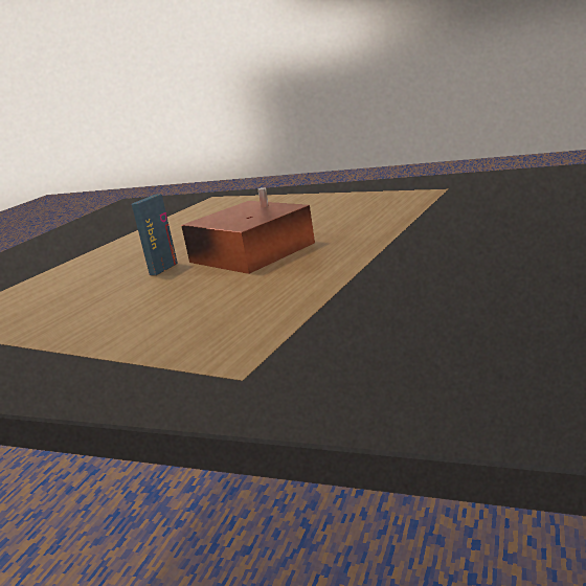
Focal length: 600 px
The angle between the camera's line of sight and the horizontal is 21°.
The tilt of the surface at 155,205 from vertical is 0°.
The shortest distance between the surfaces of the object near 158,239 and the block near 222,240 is 1.5 centimetres.
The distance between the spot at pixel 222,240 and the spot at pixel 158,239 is 8.5 centimetres.
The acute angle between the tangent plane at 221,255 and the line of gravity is 0°.
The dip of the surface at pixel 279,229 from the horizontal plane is 90°.
